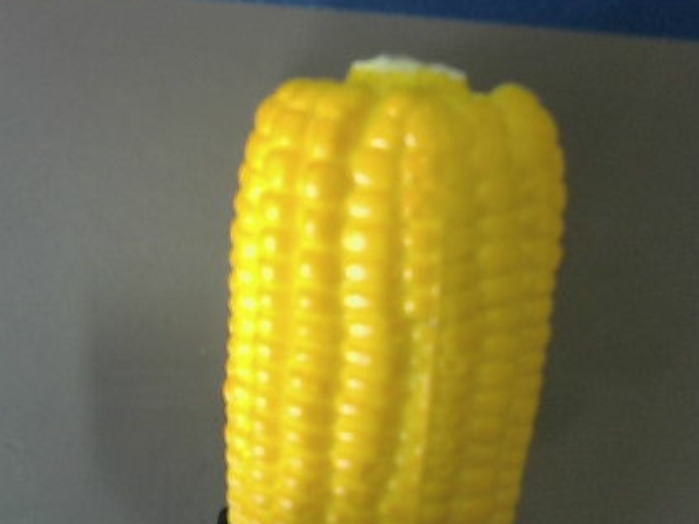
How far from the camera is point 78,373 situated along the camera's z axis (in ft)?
0.495

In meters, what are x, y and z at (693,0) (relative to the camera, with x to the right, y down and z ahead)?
(0.065, -0.050, 0.151)

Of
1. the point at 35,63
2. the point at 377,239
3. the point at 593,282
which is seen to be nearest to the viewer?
the point at 377,239

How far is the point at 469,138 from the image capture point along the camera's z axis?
0.097m

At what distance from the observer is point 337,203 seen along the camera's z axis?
0.096 m

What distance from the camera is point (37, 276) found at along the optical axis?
0.146 metres

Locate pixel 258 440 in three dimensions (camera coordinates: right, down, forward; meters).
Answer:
(-0.013, 0.025, 0.107)

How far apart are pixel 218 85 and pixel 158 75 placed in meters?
0.011

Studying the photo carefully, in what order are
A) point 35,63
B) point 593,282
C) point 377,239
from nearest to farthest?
point 377,239 < point 35,63 < point 593,282

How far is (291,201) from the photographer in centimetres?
9.8

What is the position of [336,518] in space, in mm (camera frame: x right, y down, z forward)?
(-2, 35, 104)

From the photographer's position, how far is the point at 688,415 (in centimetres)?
16.8

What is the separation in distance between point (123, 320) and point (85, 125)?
3.9 cm

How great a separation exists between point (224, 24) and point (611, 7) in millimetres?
73

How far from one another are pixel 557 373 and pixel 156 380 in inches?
3.25

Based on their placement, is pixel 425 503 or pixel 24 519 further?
pixel 24 519

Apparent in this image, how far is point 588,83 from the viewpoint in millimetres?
152

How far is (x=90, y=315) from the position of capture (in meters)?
0.149

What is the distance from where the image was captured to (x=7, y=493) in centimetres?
15.4

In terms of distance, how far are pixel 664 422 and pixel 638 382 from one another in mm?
11

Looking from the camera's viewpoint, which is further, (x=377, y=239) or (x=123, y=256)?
(x=123, y=256)

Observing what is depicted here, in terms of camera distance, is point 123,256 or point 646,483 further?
point 646,483
